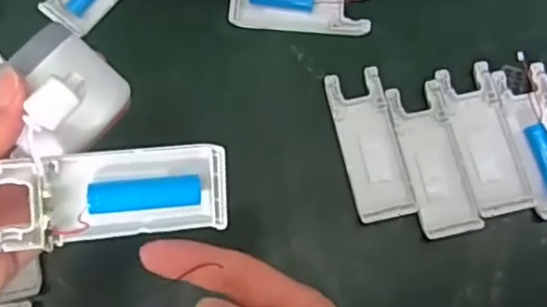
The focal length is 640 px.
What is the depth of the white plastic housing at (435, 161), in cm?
44.2
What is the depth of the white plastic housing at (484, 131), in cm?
44.8
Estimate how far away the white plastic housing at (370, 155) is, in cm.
44.2
